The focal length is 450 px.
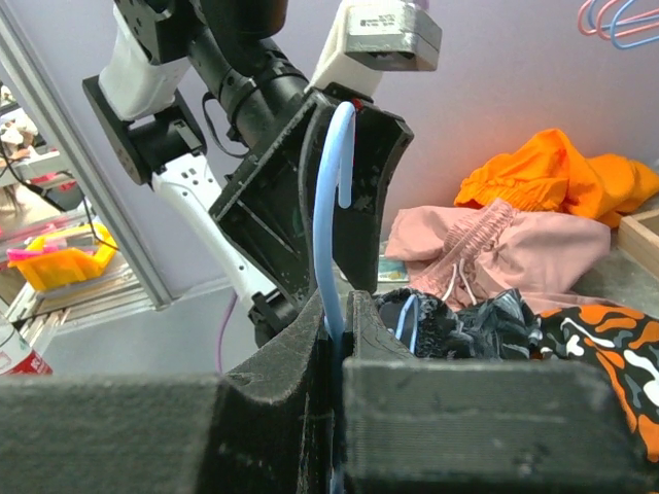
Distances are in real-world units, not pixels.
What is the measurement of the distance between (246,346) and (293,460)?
0.65 m

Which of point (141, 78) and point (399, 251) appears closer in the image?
point (141, 78)

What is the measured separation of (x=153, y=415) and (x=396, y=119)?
0.29 meters

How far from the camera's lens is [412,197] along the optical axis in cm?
82.8

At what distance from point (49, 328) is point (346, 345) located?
0.95 metres

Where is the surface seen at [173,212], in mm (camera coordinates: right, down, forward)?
(-262, -58, 775)

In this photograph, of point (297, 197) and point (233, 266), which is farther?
point (233, 266)

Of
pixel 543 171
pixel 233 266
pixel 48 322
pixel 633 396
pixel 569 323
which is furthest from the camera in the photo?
pixel 48 322

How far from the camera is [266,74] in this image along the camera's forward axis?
0.28m

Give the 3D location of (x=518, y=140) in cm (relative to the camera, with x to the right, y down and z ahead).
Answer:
(34.8, -19.6, 79.6)

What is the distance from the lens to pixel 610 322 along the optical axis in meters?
0.44

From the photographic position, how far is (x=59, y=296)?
3.152 feet

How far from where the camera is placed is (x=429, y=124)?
0.76 meters

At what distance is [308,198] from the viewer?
0.795ft

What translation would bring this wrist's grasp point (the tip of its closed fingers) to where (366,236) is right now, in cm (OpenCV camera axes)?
(2.0, -2.6, 16.3)

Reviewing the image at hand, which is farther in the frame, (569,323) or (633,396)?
(569,323)

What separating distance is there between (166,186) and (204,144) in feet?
0.23

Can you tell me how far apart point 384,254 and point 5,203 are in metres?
1.19

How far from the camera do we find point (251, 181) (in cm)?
24.8

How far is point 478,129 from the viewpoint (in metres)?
0.78

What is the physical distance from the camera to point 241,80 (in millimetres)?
286

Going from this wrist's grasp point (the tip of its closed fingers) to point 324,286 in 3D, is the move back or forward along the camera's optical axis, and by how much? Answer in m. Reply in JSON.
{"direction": "back", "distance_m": 0.038}

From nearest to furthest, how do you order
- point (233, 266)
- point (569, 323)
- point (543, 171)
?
point (569, 323), point (233, 266), point (543, 171)

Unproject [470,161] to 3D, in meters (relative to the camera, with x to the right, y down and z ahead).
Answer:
(0.260, -0.159, 0.805)

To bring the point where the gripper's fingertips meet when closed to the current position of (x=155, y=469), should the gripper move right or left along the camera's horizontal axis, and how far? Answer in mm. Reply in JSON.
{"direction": "left", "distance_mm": 17}

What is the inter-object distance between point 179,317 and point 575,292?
63.2 centimetres

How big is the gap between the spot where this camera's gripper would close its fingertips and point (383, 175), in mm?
172
